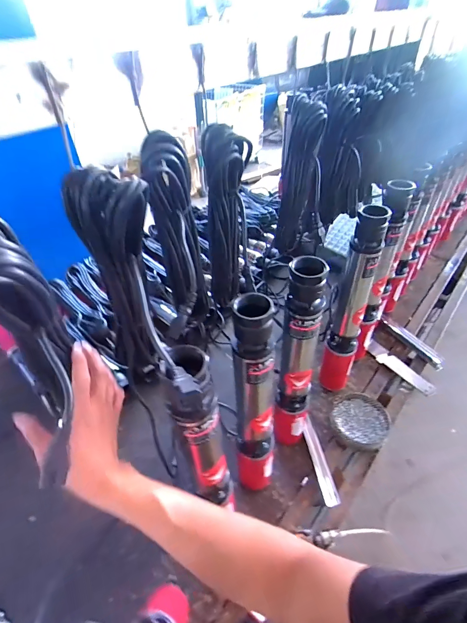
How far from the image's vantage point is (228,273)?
24.64 inches

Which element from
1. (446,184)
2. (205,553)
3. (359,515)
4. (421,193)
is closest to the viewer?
(205,553)

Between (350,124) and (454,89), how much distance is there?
565 millimetres

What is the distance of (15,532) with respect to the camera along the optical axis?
722 millimetres

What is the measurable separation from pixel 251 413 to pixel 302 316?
18.9 cm

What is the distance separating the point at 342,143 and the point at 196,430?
68.4 centimetres

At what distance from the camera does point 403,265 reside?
107.8 centimetres

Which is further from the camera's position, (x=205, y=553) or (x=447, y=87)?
(x=447, y=87)

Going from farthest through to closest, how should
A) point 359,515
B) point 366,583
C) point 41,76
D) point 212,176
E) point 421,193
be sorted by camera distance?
point 359,515
point 421,193
point 212,176
point 41,76
point 366,583

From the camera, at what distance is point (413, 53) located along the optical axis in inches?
36.71

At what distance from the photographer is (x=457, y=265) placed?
146.7cm

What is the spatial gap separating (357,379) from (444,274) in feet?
2.45

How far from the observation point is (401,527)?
1606mm

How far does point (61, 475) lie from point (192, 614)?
49.9 cm

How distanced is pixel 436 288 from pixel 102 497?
1.44 meters

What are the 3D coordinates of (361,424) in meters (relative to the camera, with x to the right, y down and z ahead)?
(0.342, 0.300, 0.862)

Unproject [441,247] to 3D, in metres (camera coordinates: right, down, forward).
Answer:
(0.979, -0.303, 1.525)

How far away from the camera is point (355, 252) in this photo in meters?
0.65

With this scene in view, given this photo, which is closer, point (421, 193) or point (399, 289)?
point (421, 193)

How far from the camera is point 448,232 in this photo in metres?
1.52

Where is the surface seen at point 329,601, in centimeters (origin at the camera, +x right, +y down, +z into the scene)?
(9.1, 27.3, 30.5)

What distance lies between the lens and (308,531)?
672 mm

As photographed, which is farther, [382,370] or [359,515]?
[359,515]
